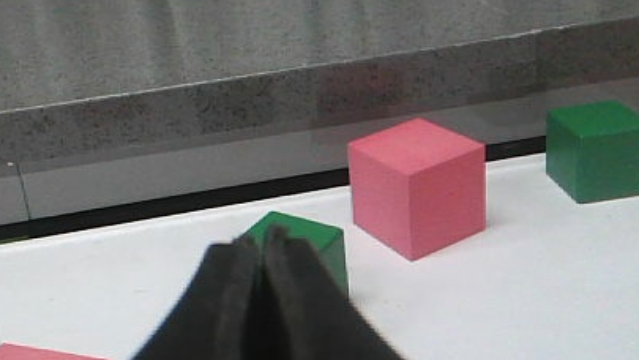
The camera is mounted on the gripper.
**Question:** What gripper opening do I need for the pink cube seen at (418, 174)? (in inches)
**Answer:** The pink cube seen at (418, 174): about 3.2 inches.

